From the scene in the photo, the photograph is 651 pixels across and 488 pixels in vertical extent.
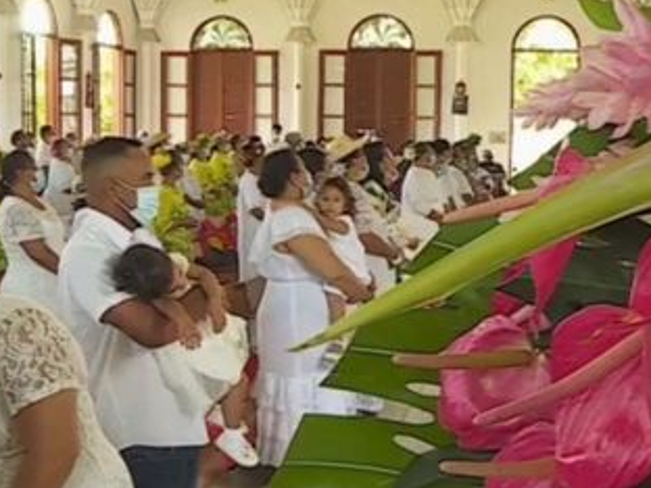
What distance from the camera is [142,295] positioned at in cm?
398

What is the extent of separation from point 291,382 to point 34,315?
3119mm

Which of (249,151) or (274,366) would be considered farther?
(249,151)

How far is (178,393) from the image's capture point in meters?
4.01

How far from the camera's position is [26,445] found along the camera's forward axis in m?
2.73

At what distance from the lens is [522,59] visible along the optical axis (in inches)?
810

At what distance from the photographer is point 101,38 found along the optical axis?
2040cm

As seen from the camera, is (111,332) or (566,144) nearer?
(566,144)

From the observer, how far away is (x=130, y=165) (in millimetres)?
4305

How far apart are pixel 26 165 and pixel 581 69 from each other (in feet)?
20.4

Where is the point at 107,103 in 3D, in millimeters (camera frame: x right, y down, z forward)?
(-3071, -1981, 20726)

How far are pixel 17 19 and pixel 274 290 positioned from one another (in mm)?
12678

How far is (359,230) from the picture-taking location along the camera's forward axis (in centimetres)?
736

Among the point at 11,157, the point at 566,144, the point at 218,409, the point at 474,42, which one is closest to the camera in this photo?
the point at 566,144

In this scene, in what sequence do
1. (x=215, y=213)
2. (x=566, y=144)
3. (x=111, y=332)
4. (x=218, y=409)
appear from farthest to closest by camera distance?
1. (x=215, y=213)
2. (x=218, y=409)
3. (x=111, y=332)
4. (x=566, y=144)

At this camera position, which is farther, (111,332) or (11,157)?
(11,157)

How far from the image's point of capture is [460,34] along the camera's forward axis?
67.5ft

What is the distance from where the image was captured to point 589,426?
0.48m

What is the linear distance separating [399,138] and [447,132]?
27.7 inches

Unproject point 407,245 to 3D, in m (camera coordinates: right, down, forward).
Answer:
(0.48, 0.01, 8.44)

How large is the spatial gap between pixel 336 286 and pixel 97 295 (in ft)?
5.76

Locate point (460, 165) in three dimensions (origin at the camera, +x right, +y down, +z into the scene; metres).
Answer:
(1.25, -0.73, 13.64)

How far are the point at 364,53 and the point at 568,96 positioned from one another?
20.8m
